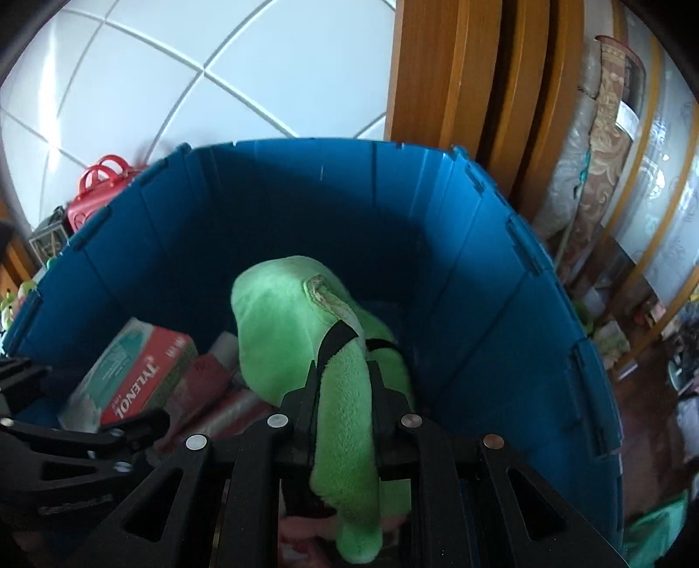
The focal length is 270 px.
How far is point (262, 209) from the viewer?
405 millimetres

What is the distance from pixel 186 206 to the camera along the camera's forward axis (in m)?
0.34

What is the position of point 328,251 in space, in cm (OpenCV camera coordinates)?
(-2.8, -7.9, 46.3)

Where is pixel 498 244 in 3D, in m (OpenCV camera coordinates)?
(0.137, -0.047, 0.209)

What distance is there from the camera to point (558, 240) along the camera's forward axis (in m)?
0.73

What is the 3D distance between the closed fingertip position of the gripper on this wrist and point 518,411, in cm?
14.1

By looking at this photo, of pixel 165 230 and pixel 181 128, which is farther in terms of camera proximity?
pixel 181 128

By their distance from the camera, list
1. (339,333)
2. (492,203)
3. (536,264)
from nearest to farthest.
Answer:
(339,333) < (536,264) < (492,203)

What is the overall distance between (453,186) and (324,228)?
8.52 inches

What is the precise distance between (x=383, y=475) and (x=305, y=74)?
672 millimetres

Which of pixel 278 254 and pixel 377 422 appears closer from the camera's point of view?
pixel 377 422

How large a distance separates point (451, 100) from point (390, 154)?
0.34 m

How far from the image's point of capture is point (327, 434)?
7.7cm

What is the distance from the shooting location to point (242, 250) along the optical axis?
45.6cm

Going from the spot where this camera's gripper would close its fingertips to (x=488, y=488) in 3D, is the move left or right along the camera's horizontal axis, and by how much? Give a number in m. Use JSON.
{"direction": "right", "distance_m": 0.037}

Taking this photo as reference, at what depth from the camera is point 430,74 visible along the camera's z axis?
1.371 feet

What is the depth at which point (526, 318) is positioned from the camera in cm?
16.7

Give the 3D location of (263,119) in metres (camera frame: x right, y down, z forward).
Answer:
(-0.193, -0.425, 0.518)

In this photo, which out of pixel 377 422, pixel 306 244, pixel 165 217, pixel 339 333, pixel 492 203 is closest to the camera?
pixel 377 422

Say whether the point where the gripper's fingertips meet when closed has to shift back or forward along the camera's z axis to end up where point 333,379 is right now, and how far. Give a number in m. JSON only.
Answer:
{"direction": "back", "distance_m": 0.035}

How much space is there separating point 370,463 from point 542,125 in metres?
0.85

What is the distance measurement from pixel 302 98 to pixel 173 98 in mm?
317

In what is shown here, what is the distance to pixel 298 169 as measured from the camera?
35.8 centimetres

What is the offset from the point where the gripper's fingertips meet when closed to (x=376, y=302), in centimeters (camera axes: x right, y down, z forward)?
(6.0, -2.7, 38.2)

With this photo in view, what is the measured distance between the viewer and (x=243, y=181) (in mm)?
370

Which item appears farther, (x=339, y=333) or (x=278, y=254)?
(x=278, y=254)

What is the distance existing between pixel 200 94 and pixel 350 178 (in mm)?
457
